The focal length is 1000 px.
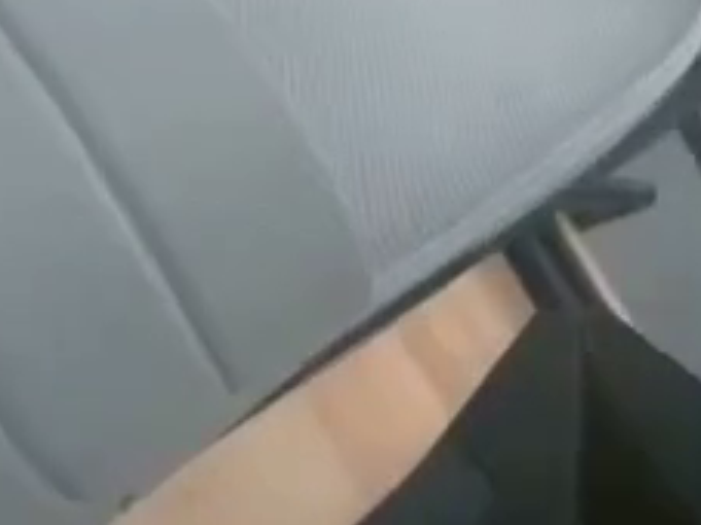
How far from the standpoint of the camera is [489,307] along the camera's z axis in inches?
16.41

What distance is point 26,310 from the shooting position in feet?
0.449

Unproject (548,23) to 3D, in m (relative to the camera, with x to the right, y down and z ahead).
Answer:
(0.043, -0.052, 0.212)

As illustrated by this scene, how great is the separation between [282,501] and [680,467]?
0.307 m

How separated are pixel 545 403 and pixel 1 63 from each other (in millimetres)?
92

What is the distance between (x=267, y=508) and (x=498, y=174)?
0.664 feet

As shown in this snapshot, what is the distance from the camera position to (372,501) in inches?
14.93

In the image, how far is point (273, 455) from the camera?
36.7 centimetres

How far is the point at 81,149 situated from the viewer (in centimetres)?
13.9

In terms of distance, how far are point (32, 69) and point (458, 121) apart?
0.087 metres

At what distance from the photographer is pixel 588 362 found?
0.295ft

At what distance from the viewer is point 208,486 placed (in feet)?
1.165

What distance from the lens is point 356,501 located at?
1.235 feet

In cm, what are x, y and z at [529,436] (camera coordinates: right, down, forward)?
(1.4, 1.3, 7.5)

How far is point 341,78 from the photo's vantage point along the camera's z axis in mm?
194

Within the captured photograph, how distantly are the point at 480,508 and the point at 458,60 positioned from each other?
0.151m

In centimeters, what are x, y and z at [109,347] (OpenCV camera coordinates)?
(-3.1, 1.1, 14.0)
